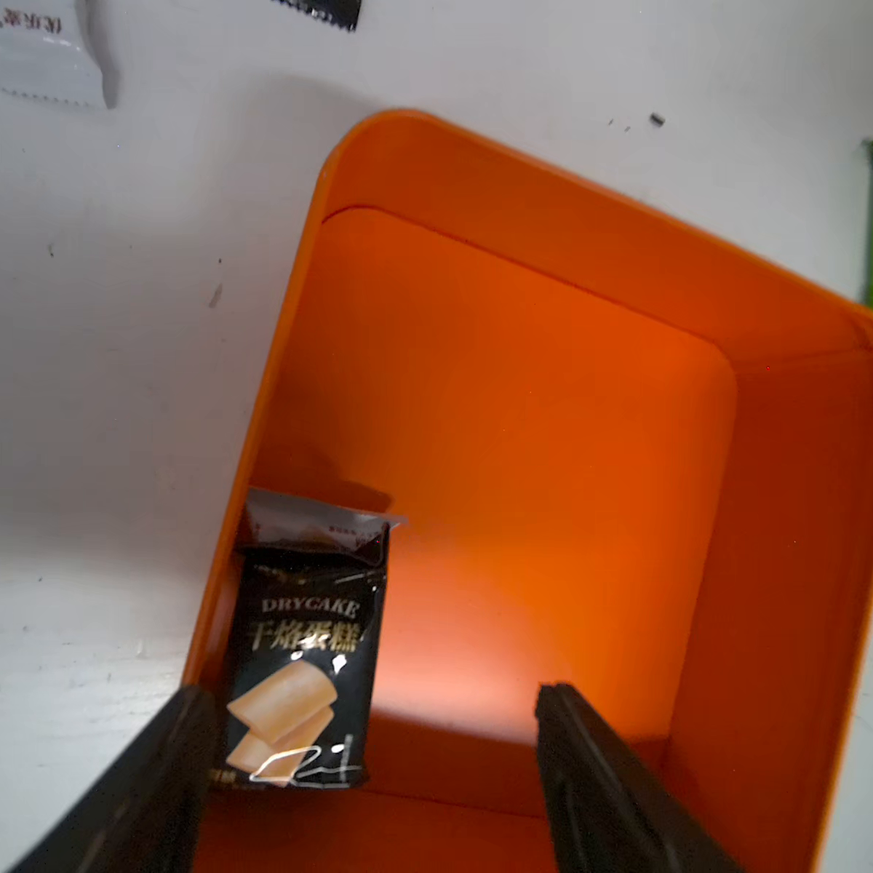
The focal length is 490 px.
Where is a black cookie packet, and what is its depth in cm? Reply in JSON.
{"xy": [305, 628], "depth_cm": 13.5}
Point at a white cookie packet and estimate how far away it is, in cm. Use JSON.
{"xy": [14, 44], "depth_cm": 14.2}
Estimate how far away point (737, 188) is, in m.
0.205
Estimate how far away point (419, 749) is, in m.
0.175
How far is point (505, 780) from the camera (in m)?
0.181
